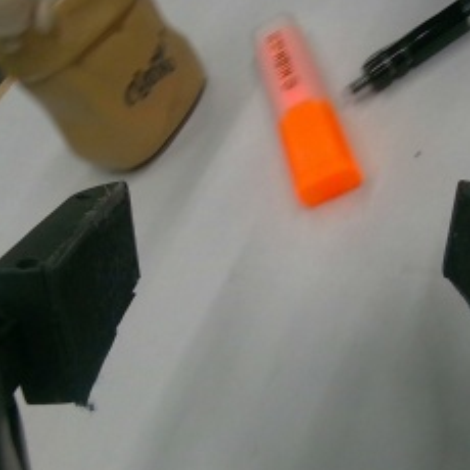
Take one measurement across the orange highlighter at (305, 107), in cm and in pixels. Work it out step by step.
True size ≈ 2.1 cm
Opposite edges: (278, 119), (327, 98)
Size in pixels = sqrt((327 - 278)^2 + (119 - 98)^2) = 53 px
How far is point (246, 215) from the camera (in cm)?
17.9
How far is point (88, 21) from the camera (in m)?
0.181
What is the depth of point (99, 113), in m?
0.200
